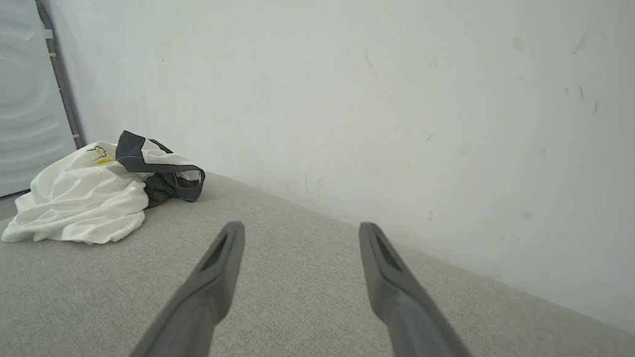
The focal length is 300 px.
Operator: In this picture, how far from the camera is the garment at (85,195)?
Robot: Approx. 38.2 cm.
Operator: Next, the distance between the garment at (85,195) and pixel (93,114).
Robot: Approx. 123.5 cm.
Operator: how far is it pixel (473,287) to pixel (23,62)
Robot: Approx. 178.2 cm.
